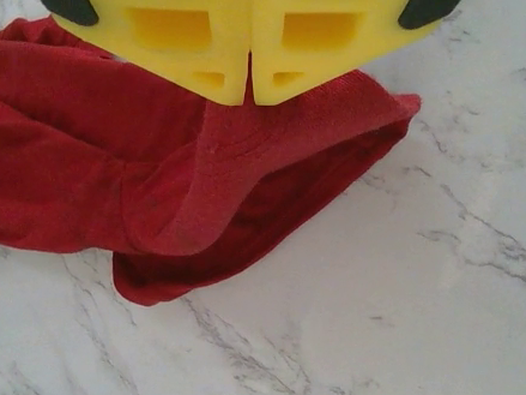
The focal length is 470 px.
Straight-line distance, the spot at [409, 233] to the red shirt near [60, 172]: 218 mm.
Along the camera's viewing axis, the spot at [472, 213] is 213 mm out.
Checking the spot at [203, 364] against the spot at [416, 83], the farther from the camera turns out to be the spot at [203, 364].
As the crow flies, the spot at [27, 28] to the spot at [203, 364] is 258 mm.
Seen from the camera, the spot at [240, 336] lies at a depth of 285 mm.
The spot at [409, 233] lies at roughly 228 mm from the camera.
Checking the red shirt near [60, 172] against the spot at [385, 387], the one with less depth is the spot at [385, 387].
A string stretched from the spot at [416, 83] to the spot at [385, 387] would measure 153 mm.
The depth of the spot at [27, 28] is 323 mm.
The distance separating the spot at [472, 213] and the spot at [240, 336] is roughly 153 mm.
